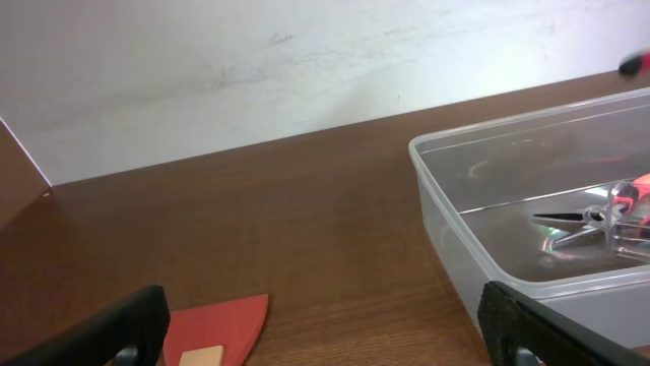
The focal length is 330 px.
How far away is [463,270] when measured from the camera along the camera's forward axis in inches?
9.79

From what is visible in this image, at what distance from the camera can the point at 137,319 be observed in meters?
0.080

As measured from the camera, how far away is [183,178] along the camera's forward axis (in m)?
0.562

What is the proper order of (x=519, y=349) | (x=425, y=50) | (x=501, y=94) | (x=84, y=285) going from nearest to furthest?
(x=519, y=349) → (x=84, y=285) → (x=425, y=50) → (x=501, y=94)

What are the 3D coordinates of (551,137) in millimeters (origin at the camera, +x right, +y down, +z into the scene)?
(218, -44, 315)

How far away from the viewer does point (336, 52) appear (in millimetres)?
550

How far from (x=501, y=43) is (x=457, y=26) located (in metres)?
0.086

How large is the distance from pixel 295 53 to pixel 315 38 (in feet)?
0.136

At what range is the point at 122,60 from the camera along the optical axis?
53.7 cm

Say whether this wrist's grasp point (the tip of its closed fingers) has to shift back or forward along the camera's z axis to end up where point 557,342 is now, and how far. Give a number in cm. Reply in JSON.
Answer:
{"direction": "back", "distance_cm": 3.0}

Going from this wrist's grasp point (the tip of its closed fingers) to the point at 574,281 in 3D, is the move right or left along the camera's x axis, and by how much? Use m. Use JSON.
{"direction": "right", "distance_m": 0.125}

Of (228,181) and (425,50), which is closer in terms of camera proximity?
(228,181)

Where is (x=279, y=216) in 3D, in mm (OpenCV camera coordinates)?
(-59, 41, 420)

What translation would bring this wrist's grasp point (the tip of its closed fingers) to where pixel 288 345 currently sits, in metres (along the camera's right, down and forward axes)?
(-0.030, 0.099, 0.174)

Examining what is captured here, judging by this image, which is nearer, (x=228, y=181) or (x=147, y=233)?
(x=147, y=233)

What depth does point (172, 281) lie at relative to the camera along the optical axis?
358mm

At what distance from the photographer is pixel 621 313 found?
181 mm

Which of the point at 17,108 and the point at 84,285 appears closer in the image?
the point at 84,285

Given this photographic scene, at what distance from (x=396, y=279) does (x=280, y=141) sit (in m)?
0.377

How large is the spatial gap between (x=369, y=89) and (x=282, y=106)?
15.6cm

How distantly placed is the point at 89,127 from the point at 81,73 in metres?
0.095

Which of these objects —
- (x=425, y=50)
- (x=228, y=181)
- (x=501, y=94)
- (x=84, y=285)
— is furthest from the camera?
(x=501, y=94)

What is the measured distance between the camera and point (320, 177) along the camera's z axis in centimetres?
48.0

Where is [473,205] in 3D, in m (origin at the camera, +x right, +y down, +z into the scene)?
(0.158, 0.024, 0.351)

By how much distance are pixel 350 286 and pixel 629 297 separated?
0.644 ft

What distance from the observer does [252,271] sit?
34.8cm

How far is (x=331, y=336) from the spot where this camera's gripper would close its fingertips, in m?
0.197
